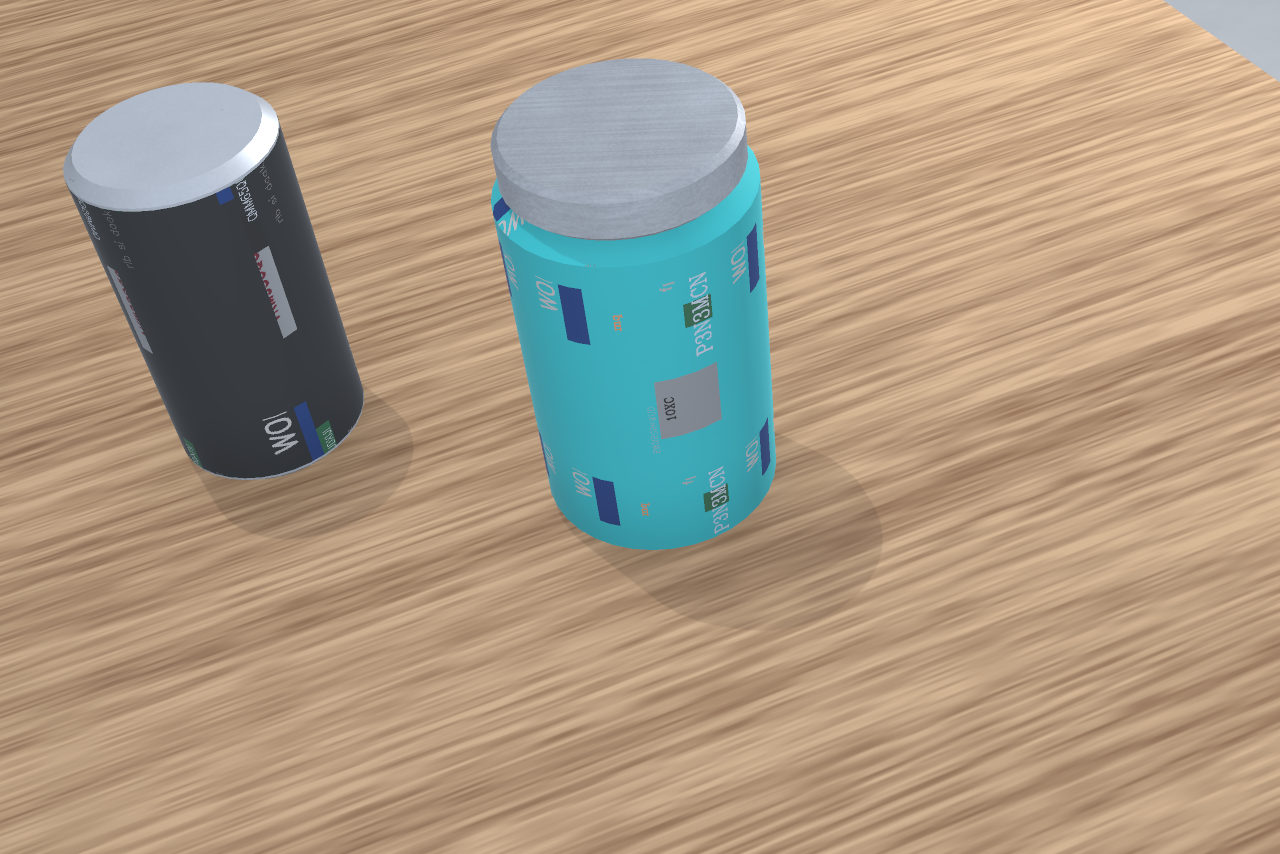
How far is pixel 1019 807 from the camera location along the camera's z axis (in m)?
0.397

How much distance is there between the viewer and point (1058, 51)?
2.168ft

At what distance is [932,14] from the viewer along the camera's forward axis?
2.279ft

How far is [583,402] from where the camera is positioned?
0.429 meters

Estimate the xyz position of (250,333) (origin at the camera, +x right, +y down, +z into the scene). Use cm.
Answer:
(-12.3, -2.9, 47.0)

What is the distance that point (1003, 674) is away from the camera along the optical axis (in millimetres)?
428

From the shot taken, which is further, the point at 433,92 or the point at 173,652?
the point at 433,92

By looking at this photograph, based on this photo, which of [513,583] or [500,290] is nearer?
[513,583]

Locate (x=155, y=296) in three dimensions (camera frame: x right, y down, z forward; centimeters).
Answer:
(-14.8, -4.0, 45.7)

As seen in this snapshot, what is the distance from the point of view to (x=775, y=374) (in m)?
0.529

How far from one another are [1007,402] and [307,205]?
0.308 metres

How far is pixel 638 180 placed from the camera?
0.382 metres

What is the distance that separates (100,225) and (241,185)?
44 millimetres

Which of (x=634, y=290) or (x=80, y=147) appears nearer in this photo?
(x=634, y=290)

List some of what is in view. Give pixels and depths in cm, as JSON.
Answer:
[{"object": "can", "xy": [219, 276], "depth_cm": 45.3}]

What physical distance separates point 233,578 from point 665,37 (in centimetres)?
35.1

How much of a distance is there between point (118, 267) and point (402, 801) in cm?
18.3

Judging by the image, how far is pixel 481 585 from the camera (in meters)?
0.472
